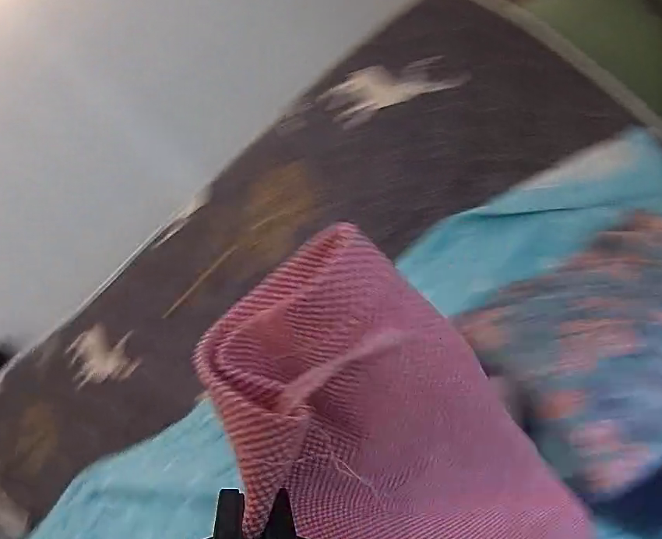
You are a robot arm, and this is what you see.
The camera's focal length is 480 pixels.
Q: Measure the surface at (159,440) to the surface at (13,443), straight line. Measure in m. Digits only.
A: 0.702
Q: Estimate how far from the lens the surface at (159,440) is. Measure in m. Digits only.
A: 0.921
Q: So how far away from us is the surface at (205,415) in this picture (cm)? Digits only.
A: 85.0
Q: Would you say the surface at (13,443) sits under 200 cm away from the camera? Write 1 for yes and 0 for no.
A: 1
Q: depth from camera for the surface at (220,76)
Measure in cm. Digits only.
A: 113.7
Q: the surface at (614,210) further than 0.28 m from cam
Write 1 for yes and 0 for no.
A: 1
